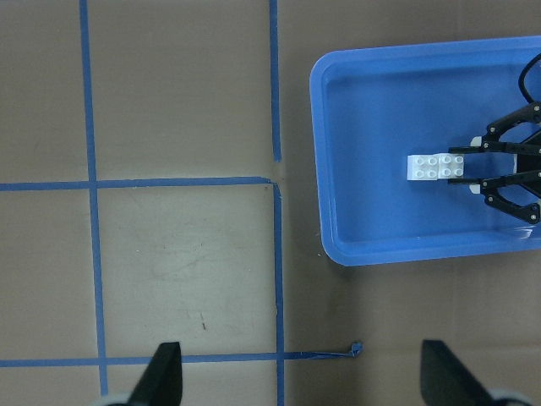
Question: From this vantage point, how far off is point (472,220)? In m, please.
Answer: ~0.522 metres

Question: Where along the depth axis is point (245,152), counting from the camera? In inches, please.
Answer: ~20.1 inches

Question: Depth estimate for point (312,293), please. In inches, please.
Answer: ~20.7 inches

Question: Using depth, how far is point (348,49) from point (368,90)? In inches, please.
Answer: ~2.3 inches

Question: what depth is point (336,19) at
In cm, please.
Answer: ~50.0 centimetres

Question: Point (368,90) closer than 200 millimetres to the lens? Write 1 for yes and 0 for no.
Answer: 0

